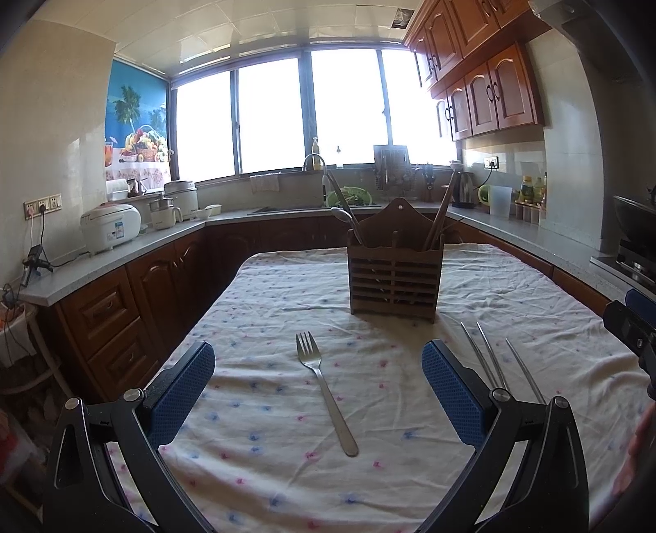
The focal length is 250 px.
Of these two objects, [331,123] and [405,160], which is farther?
[331,123]

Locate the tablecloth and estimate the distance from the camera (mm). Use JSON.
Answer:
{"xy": [267, 311], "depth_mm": 437}

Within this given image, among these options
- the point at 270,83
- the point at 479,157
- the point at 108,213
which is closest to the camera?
the point at 108,213

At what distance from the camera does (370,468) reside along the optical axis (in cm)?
15.9

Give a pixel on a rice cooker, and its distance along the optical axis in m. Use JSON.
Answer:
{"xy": [110, 226], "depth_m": 0.897}

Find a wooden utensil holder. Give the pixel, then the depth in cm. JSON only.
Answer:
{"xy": [394, 279], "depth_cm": 36.7}

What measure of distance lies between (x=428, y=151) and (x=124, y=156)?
2446mm

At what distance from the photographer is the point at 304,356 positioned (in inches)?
12.39

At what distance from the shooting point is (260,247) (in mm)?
1483

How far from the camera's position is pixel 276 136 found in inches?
76.87

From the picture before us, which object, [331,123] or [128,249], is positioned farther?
[331,123]

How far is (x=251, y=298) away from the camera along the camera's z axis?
49.5 cm

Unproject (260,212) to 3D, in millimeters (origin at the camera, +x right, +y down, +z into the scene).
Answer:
(-352, -367, 1581)

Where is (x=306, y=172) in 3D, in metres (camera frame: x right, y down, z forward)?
(-0.066, -0.732, 1.823)

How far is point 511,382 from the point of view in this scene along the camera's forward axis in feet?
0.690

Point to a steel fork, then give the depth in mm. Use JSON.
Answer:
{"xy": [323, 388], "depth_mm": 258}

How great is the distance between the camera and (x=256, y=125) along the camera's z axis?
1929 mm

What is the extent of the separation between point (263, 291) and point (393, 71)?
2.248m

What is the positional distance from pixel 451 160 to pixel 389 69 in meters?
0.979

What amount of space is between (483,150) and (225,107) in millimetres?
2208

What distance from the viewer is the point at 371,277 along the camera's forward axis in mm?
382
